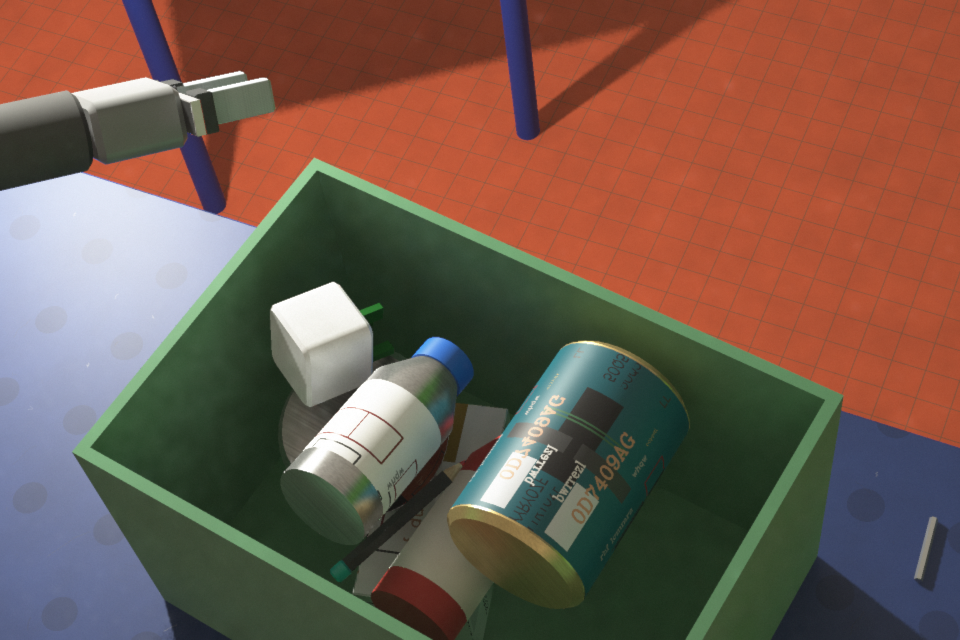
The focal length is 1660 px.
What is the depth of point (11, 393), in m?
1.01
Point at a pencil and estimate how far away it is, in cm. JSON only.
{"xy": [395, 523], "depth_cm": 81.8}
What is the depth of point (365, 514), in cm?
76.3
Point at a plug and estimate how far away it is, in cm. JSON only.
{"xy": [325, 343], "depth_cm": 81.6}
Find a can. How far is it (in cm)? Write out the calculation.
Location: (569, 474)
Edge pixels: (497, 584), (645, 361)
Apparent size = sqrt((645 - 497)^2 + (584 - 361)^2) = 268 px
Real size: about 12.7 cm
Depth = focal length * real size / apparent size = 1660 * 12.7 / 268 = 78.7 cm
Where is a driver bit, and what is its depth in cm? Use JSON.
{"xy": [926, 549], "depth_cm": 89.2}
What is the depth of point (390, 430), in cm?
77.9
